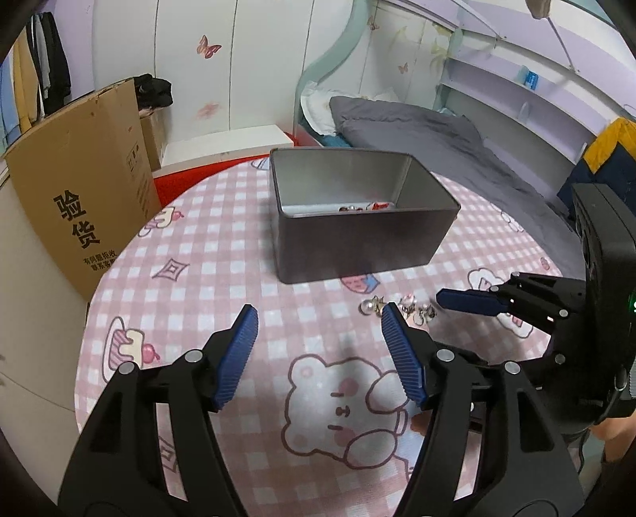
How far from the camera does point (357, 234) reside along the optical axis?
0.530 feet

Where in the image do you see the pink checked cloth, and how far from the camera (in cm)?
(190, 278), 17.5 cm

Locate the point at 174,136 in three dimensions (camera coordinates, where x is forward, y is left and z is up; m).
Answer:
(1.056, 0.778, 0.580)

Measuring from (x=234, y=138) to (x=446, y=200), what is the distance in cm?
116.7

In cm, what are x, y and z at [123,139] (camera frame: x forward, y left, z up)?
(48.2, 55.7, 29.9)

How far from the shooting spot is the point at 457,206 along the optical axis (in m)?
0.17

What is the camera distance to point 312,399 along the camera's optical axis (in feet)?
0.42

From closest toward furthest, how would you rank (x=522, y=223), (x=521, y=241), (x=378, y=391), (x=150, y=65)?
(x=378, y=391), (x=521, y=241), (x=522, y=223), (x=150, y=65)

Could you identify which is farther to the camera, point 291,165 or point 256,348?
point 291,165

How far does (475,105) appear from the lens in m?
1.32

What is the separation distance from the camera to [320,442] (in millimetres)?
108

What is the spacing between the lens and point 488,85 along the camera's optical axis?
1109 mm

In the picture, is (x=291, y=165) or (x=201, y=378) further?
(x=291, y=165)

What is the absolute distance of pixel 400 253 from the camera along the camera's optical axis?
191 mm

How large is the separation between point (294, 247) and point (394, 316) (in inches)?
3.11

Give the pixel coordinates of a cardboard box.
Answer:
(80, 191)

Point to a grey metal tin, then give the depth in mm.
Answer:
(357, 235), 162 mm

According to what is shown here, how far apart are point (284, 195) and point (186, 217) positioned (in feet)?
0.34

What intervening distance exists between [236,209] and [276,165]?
65 mm

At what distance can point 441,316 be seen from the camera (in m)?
0.18
